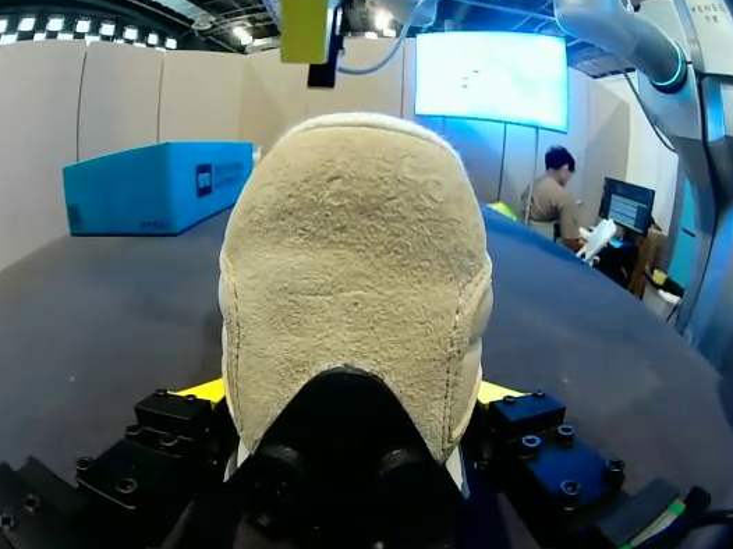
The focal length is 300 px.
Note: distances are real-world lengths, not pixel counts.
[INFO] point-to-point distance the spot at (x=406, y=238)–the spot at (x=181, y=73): 283cm
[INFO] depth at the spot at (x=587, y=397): 13cm
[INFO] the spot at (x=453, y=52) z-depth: 150cm
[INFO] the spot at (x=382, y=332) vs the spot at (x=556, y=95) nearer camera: the spot at (x=382, y=332)
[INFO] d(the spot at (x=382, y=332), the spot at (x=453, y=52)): 215cm
